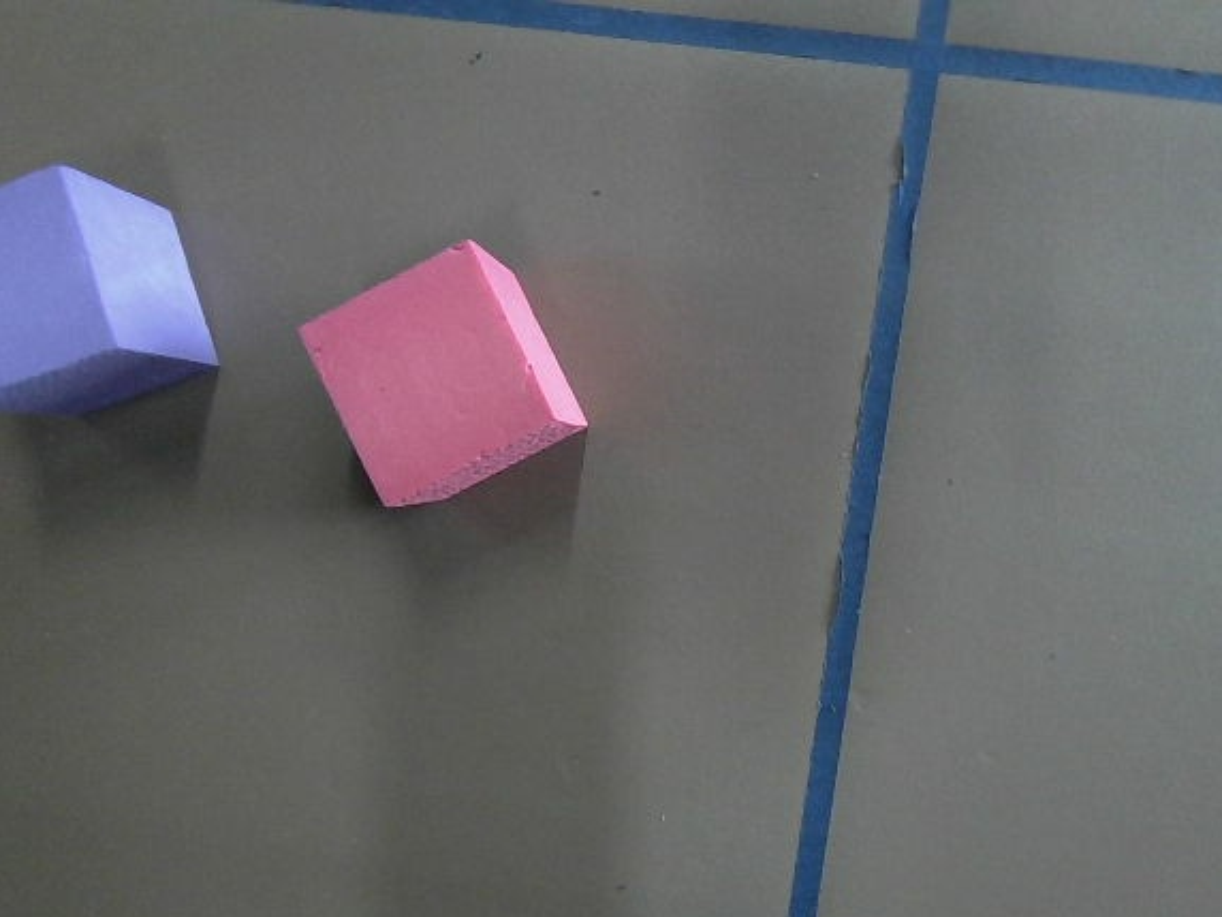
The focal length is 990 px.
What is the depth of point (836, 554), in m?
0.355
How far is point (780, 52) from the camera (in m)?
0.348
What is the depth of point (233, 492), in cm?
36.7
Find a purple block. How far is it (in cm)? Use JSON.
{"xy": [99, 315], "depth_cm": 30.5}
